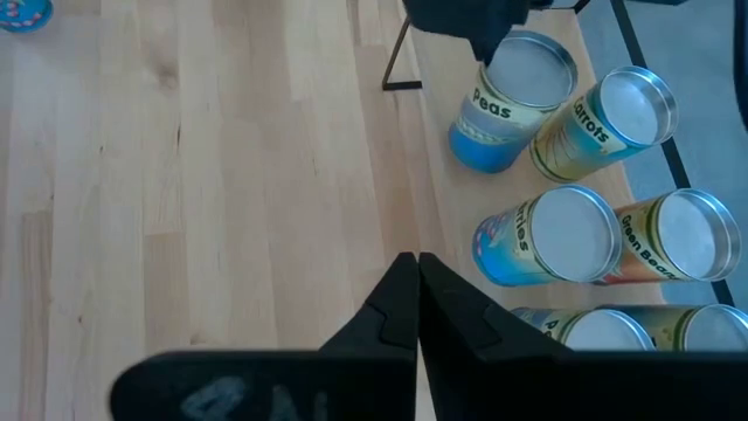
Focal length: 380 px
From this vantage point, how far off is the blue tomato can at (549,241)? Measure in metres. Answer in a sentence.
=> Along the camera's viewing axis, the blue tomato can at (549,241) is 0.255 m out.
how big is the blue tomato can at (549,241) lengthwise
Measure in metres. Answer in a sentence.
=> Based on the photo, the length of the blue tomato can at (549,241) is estimated at 0.113 m.
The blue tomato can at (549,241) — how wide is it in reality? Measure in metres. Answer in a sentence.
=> Measured across, the blue tomato can at (549,241) comes to 0.062 m.
